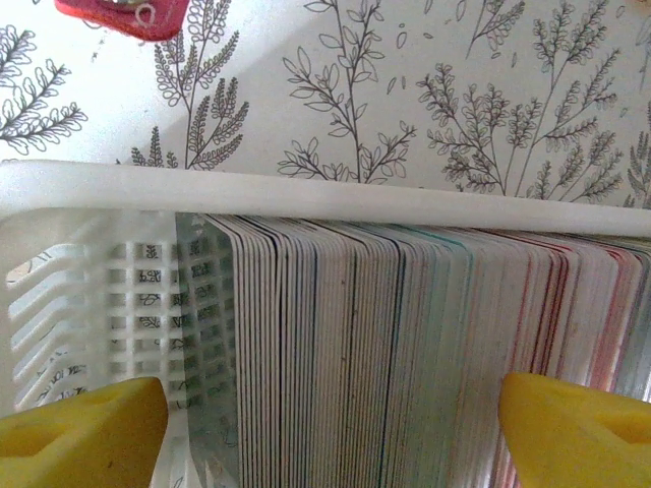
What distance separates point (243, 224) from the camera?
7.8 centimetres

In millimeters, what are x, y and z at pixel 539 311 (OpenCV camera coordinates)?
(50, 16, 94)

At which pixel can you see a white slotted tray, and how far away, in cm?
(306, 187), 8.4 cm

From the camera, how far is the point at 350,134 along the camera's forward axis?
0.127 m

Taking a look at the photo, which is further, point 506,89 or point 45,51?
point 506,89

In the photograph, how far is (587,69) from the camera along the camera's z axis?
15.0 cm

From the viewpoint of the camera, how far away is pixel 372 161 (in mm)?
132

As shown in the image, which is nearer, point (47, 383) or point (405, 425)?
point (405, 425)

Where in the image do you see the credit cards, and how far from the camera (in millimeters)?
(407, 356), 84 millimeters

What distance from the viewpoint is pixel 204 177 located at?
0.254ft

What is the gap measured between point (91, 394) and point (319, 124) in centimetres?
9.3

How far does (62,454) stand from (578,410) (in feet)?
0.283

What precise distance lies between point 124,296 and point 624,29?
202mm

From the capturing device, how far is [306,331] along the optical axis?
0.244ft

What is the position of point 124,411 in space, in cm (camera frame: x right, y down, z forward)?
(-4.0, 3.3, 7.7)

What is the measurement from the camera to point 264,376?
7.4 centimetres

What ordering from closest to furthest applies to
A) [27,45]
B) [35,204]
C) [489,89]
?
[35,204]
[27,45]
[489,89]

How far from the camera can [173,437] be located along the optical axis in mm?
130

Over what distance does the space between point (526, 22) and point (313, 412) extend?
0.145m
